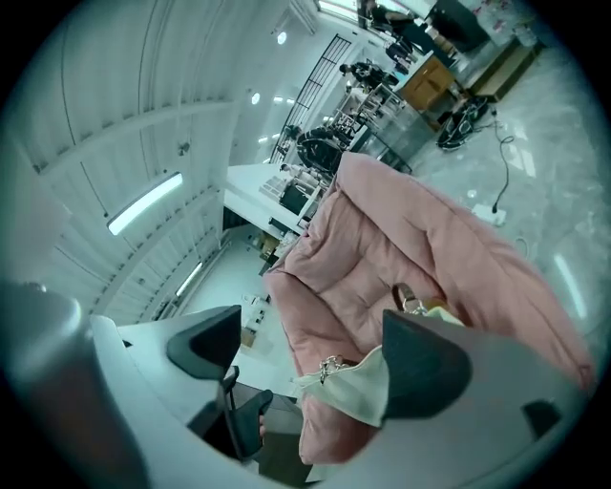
[request] The spot at x=192, y=189 closer than the spot at x=394, y=235? Format: JSON
[reply] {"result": false}
[request] What's the range from the camera to the spot at x=336, y=282? In mm, please. Format: JSON
[reply] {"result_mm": 500}
[request] Give the range difference of the spot at x=197, y=283 relative to the spot at x=326, y=339. In mm, please. Format: JSON
[reply] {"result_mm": 3039}
[request] The spot at x=192, y=189 from the spot at x=197, y=283, distance? In mm, please. Format: JSON
[reply] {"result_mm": 2661}
[request] Quick sanity check: the spot at x=332, y=247 more than 930 millimetres out from the camera? Format: JSON
[reply] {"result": false}
[request] Find the depth of the spot at x=348, y=155. In mm, please. Format: JSON
[reply] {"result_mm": 381}
[request] The spot at x=326, y=339 from the spot at x=332, y=247, distance? In mm, please. Format: JSON
[reply] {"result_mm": 321}
